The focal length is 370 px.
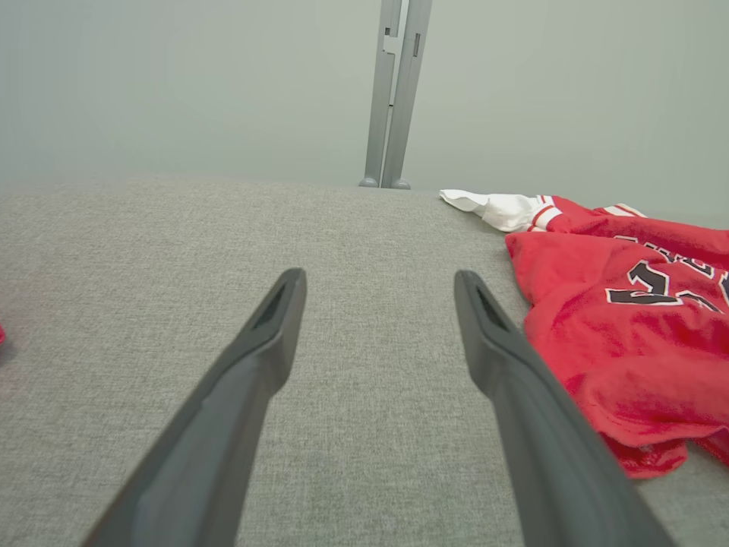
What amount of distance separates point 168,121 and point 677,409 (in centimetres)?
76.5

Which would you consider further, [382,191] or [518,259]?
[382,191]

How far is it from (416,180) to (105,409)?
684 millimetres

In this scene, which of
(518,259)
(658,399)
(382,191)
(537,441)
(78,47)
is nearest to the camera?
(537,441)

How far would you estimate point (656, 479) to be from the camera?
7.03 inches

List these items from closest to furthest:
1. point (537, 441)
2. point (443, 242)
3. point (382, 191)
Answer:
point (537, 441) < point (443, 242) < point (382, 191)

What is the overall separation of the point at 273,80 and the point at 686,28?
758mm

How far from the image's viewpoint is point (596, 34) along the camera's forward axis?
627 mm

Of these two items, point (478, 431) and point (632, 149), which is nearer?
point (478, 431)

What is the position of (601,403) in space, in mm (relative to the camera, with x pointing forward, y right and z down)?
(176, 114, 62)

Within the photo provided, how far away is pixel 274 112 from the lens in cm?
65.9

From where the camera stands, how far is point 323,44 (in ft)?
1.973

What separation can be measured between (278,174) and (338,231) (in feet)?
1.509

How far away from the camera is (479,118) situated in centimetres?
70.1

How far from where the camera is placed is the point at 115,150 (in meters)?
0.666

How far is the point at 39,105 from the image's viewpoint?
1.989 ft

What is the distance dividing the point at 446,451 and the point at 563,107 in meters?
0.749

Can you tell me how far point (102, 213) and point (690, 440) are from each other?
1.454 feet

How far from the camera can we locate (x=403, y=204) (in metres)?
0.390

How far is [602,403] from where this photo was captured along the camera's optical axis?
0.577ft

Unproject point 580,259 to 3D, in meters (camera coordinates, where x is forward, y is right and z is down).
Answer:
(0.267, 0.158, -0.010)

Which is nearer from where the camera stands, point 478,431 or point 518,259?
point 478,431

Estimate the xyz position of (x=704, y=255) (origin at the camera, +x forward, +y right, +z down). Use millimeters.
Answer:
(330, 314, -16)
